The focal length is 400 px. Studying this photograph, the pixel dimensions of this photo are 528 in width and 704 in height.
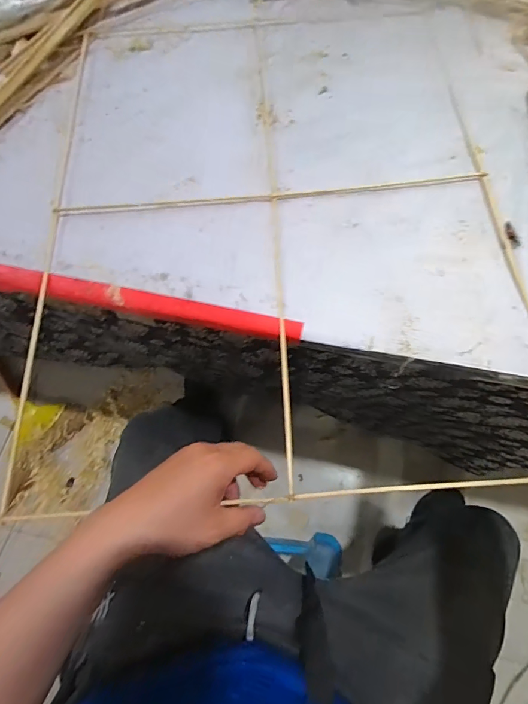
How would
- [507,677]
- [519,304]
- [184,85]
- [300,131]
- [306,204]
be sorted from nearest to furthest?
[519,304], [306,204], [300,131], [184,85], [507,677]

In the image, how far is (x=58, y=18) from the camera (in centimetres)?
69.4

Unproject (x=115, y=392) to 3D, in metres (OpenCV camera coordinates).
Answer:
(-0.444, 0.112, 1.269)

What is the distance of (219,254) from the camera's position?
0.525 meters

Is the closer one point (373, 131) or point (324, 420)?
point (373, 131)

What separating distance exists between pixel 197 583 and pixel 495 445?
60.4 cm

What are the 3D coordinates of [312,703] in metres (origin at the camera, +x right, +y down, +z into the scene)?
(0.048, 0.327, 0.408)

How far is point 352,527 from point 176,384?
2.124ft

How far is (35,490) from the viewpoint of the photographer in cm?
120.9

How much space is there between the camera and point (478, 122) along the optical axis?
0.550m

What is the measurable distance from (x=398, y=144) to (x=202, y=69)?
37.1cm

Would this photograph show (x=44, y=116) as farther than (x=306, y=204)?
Yes

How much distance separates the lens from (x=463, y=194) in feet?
1.643

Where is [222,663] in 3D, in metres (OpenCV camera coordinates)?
(-0.039, 0.305, 0.432)

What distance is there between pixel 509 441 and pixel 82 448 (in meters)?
1.089

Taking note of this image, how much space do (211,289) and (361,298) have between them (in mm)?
185

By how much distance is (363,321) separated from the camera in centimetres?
46.3

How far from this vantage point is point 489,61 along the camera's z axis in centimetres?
57.8

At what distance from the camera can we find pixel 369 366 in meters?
0.522

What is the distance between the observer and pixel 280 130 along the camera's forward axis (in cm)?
58.4

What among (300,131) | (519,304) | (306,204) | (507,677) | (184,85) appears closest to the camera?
(519,304)

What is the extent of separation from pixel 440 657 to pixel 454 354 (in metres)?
0.348

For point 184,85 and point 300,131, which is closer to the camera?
point 300,131
